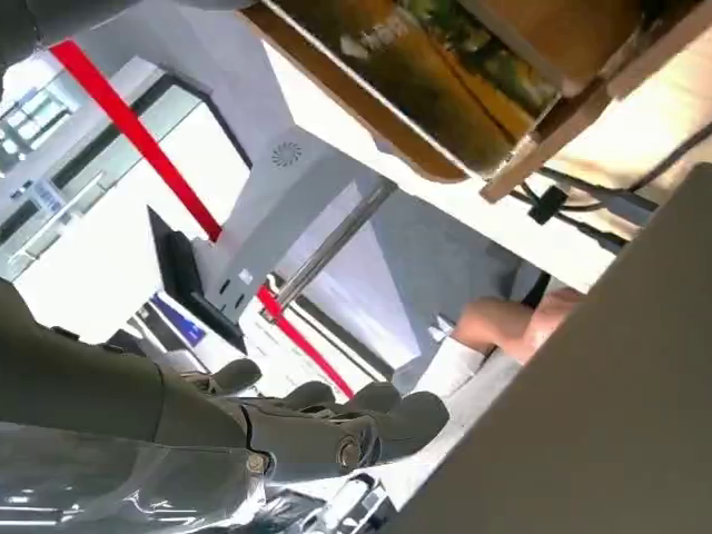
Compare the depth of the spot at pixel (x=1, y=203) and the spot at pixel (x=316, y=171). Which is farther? The spot at pixel (x=1, y=203).
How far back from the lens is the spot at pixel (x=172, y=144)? Somewhere near 3.25 m.
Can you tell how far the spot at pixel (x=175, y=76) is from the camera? It's roughly 3.48 m from the lens.
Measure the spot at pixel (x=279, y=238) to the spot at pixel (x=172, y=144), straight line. The distance is about 2.22 m.
